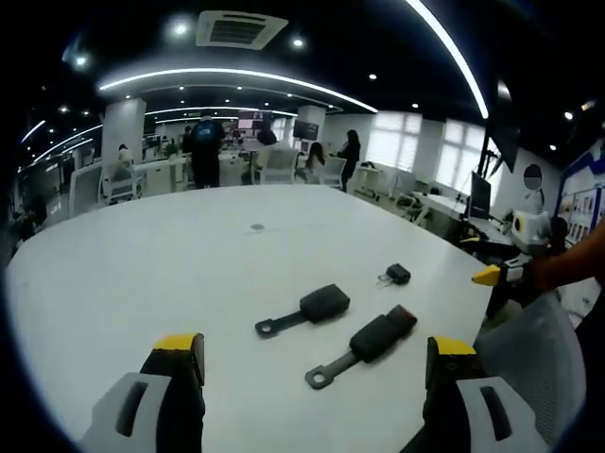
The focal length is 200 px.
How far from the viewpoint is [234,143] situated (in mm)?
3327

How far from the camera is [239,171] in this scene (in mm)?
3024

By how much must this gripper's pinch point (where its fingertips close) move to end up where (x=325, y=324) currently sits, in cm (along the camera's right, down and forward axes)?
(1.9, 7.3, 18.9)

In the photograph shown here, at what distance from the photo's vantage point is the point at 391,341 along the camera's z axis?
249 millimetres

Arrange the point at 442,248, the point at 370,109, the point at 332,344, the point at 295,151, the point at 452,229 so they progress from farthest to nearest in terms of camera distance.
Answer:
the point at 370,109 > the point at 295,151 > the point at 452,229 > the point at 442,248 > the point at 332,344

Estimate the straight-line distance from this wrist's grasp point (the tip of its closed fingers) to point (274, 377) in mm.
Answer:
154

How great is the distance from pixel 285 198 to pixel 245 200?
7.51 inches

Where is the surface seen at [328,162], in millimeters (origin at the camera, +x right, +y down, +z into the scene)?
(298, -1397, 3291)

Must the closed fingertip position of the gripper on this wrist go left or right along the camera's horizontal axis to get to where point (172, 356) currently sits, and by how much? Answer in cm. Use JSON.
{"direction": "left", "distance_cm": 6.5}

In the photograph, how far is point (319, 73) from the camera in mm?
3504

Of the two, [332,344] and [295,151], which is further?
[295,151]

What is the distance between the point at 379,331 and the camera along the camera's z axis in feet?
0.864

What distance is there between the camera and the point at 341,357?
249 millimetres

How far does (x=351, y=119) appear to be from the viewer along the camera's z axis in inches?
219.72

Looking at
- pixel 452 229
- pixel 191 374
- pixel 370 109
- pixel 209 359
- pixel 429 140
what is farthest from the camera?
pixel 370 109

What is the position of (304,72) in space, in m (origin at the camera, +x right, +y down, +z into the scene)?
(-0.157, -4.061, 3.473)

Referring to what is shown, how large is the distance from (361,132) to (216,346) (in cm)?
652.6

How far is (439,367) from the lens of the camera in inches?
2.51

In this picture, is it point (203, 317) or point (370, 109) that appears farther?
point (370, 109)

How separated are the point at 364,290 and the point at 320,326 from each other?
0.455 feet

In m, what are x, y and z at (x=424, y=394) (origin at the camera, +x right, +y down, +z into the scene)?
(0.160, 0.214, 0.187)

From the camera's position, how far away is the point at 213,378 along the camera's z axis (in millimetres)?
185

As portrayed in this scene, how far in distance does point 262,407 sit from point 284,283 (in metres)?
0.241

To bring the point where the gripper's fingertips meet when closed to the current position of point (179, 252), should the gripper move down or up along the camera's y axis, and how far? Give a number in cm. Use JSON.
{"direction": "up", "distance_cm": 3.5}

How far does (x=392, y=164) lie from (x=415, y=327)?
5.483 m

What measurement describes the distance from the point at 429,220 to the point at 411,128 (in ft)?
11.290

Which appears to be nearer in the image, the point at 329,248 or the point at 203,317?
the point at 203,317
